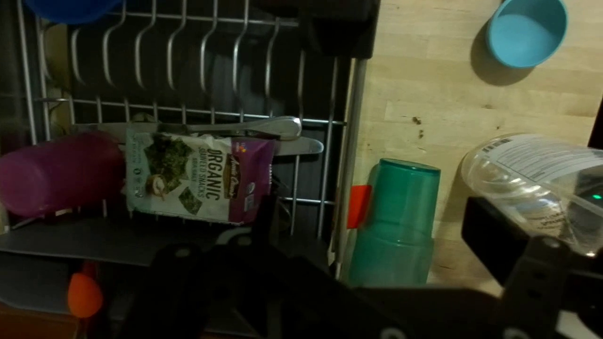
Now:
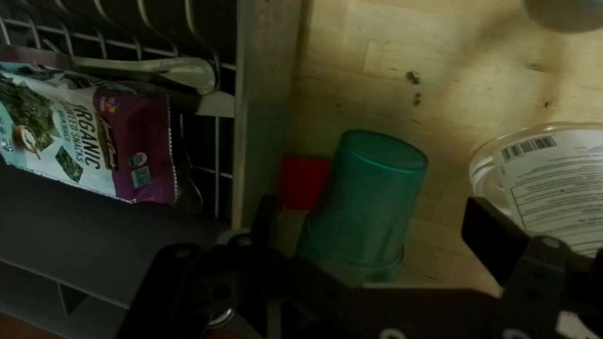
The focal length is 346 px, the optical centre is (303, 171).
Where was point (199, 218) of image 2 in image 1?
[282, 236]
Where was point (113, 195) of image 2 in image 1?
[225, 220]
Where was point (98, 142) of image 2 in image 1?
[221, 178]
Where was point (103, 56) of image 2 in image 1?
[212, 123]
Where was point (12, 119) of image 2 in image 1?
[149, 171]
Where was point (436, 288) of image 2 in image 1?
on the gripper
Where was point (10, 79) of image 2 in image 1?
[169, 137]
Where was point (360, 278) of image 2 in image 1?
[413, 257]
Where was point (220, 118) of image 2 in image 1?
[300, 156]
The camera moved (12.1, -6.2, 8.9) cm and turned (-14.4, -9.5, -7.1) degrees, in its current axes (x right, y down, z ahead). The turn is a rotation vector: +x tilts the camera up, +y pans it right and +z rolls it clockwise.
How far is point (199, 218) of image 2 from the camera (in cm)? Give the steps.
Match in image 1: (282, 236)
Lens distortion: small
Without the rotation = (282, 236) rotated by (14.4, 9.5, 7.1) degrees = (337, 149)
Parallax in x = 337 − 199 = 138 px
Pixels from centre = 337 − 303 = 34 px
Depth = (focal length × move right − pixels from centre × move ahead) / parallax = (346 × 12.1 − 34 × 8.9) / 138 = (4186.6 − 302.6) / 138 = 3884 / 138 = 28.1 cm
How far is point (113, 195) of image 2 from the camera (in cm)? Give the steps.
Match in image 1: (225, 220)
Lens distortion: small
Without the rotation = (225, 220) rotated by (14.4, 9.5, 7.1) degrees = (284, 126)
Parallax in x = 284 − 113 = 171 px
Pixels from centre = 284 − 303 = -19 px
Depth = (focal length × move right − pixels from centre × move ahead) / parallax = (346 × 12.1 − (-19) × 8.9) / 171 = (4186.6 − (-169.1)) / 171 = 4355.7 / 171 = 25.5 cm
